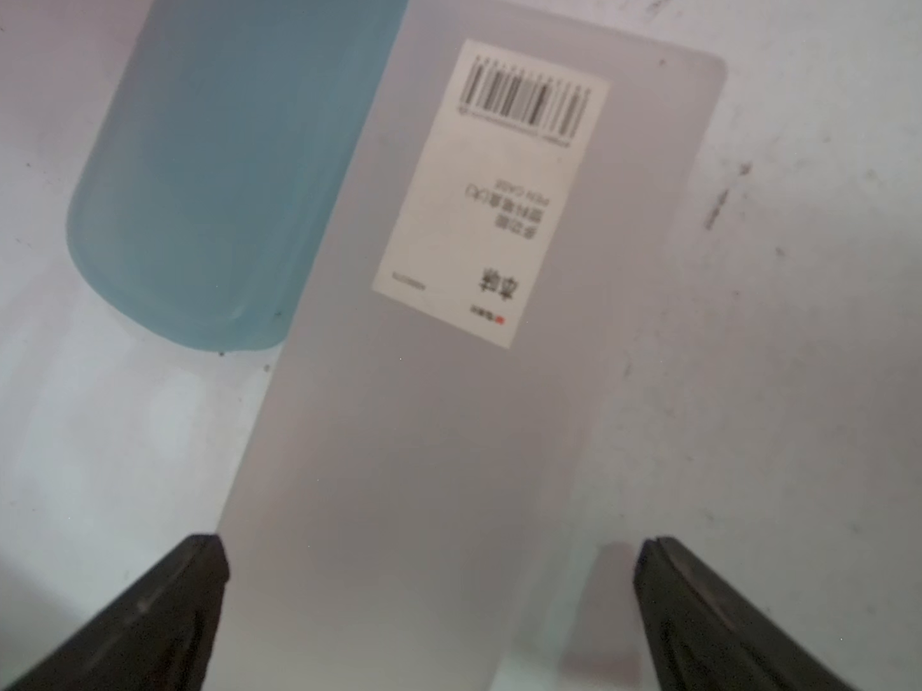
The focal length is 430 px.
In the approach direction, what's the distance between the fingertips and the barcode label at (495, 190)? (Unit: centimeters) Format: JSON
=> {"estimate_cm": 3.3}
